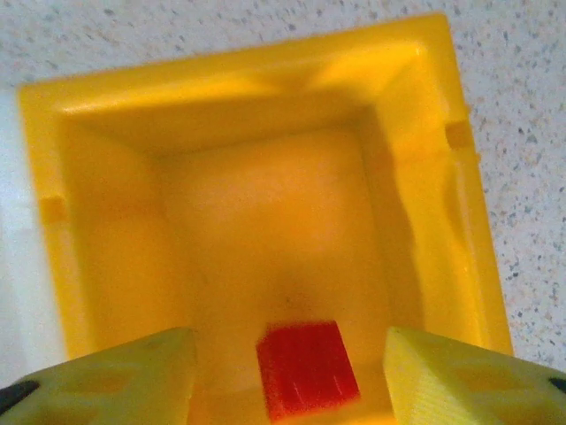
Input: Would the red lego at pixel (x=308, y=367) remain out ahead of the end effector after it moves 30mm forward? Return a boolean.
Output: false
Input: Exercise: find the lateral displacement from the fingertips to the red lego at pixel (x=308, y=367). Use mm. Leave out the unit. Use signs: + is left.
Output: -7
